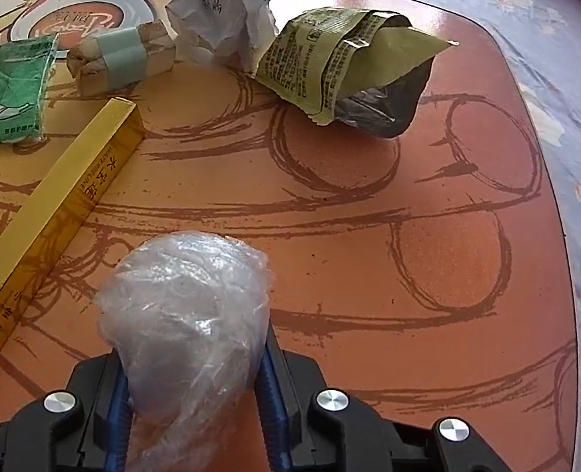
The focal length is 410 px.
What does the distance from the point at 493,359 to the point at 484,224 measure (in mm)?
60

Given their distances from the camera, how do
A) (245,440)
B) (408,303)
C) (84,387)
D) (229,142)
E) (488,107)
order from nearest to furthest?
(84,387) → (245,440) → (408,303) → (229,142) → (488,107)

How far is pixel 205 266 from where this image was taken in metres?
0.101

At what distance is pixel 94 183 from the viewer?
0.462 ft

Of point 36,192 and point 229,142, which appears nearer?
point 36,192

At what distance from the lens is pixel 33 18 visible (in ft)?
0.683

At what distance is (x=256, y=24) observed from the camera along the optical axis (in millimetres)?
167

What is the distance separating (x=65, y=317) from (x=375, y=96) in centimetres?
14.8

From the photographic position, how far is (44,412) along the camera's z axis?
63 millimetres

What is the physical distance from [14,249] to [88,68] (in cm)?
9.1

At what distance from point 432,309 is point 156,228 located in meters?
0.107

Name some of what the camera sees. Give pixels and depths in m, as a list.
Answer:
- long yellow box (41, 250): 0.122 m
- crumpled plastic wrap (186, 323): 0.088 m

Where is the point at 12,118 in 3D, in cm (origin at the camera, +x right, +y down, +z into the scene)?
(-12.6, -5.5, 15.2)

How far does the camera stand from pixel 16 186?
0.469 feet

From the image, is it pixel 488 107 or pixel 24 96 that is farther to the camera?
pixel 488 107

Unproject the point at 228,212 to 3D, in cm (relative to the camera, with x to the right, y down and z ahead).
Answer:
(-2.3, -0.9, 15.2)

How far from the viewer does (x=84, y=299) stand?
0.127 meters

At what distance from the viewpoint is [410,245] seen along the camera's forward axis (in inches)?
6.21
